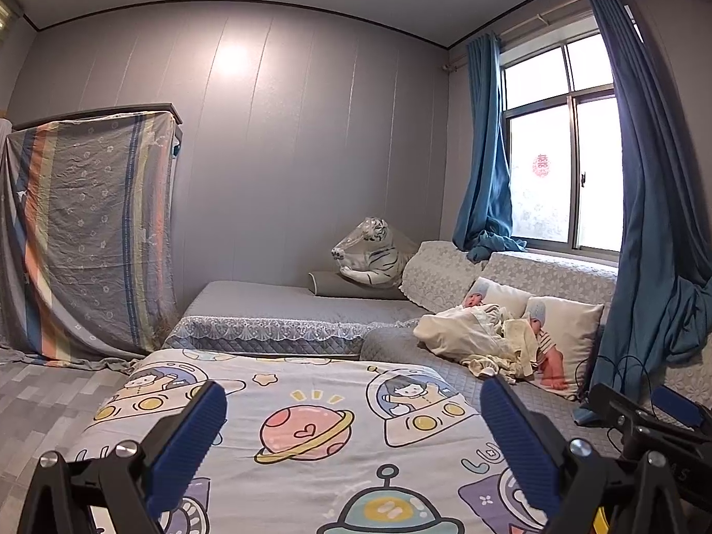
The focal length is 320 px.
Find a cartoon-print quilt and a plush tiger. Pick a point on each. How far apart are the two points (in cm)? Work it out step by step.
Cartoon-print quilt: at (348, 486), depth ≈ 37.2 cm
Plush tiger: at (368, 257), depth ≈ 241.6 cm
Offset in the image plane ≈ 54.5 cm
Depth offset = 241.6 - 37.2 = 204.4 cm
Total distance = sqrt(offset in the image plane^2 + depth offset^2) = sqrt(54.5^2 + 204.4^2) = 211.5 cm
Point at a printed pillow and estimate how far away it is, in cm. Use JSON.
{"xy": [563, 325], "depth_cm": 103.9}
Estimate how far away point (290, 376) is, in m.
0.67
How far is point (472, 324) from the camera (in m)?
1.21
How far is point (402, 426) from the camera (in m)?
0.53
